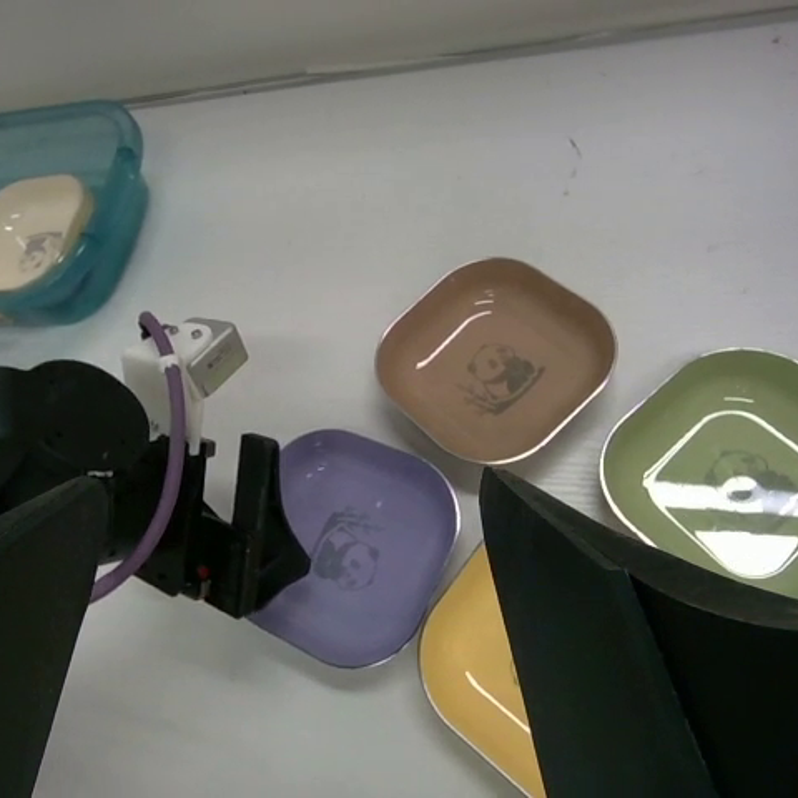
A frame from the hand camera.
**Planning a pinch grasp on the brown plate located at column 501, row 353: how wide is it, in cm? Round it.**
14cm

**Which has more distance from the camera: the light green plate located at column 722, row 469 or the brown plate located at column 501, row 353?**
the brown plate

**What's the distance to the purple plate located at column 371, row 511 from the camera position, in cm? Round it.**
46cm

